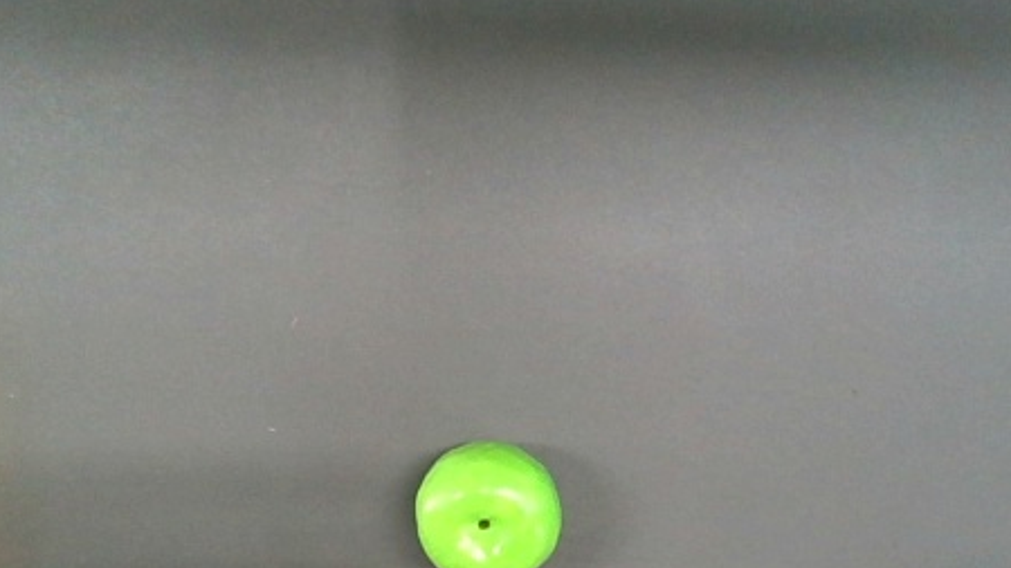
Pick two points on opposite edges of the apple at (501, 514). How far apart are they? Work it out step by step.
Physical size ≈ 7.9 cm
Endpoints: (414, 514), (562, 514)
Size in the image = 562 - 414 = 148 px
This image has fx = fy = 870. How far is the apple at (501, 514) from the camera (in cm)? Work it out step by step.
Distance = focal length × physical size / size in the image = 870 × 7.9 / 148 = 46.4 cm
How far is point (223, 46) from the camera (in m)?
0.47
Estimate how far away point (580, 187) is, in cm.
48.7
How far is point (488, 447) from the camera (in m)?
0.47
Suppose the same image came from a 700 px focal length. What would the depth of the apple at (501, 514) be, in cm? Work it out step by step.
Distance = focal length × physical size / size in the image = 700 × 7.9 / 148 = 37.4 cm
